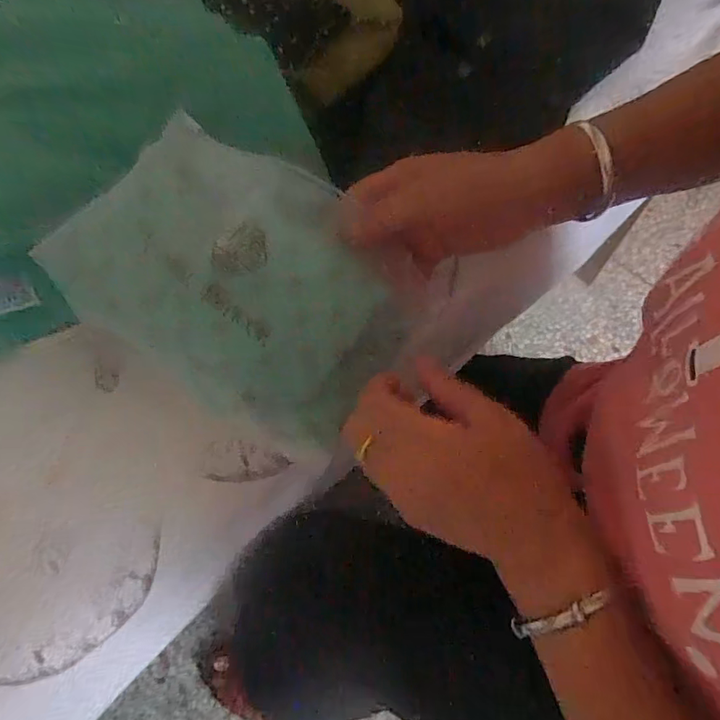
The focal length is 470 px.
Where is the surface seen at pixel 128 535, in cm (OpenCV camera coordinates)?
(-14.5, 10.9, 29.5)

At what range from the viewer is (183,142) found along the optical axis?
0.33 m

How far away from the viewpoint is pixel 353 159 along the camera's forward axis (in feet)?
1.51

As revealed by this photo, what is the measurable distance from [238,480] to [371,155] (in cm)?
33.0

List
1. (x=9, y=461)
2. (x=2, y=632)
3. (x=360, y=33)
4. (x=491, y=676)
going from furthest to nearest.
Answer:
(x=360, y=33) > (x=491, y=676) > (x=9, y=461) > (x=2, y=632)

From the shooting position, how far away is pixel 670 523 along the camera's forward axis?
0.18m

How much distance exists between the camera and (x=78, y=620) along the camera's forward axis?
27.7 cm

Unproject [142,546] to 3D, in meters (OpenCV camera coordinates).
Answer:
(-0.136, 0.117, 0.296)

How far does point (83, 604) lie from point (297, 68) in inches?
17.45

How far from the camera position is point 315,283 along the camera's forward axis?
0.940ft

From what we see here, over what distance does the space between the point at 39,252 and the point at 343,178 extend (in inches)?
10.61

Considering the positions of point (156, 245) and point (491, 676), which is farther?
point (491, 676)

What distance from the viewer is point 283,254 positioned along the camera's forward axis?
0.944 feet

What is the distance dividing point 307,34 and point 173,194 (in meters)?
0.25

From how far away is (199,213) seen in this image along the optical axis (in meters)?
0.29

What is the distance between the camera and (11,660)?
26.2 centimetres

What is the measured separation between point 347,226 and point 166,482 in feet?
0.66

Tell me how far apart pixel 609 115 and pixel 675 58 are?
356 millimetres

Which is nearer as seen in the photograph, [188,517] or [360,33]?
[188,517]

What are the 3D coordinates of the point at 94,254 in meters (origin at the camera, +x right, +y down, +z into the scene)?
(-0.163, -0.065, 0.290)

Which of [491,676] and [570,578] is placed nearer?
[570,578]

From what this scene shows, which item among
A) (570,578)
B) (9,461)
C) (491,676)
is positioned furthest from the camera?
(491,676)

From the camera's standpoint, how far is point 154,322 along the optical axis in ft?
0.92
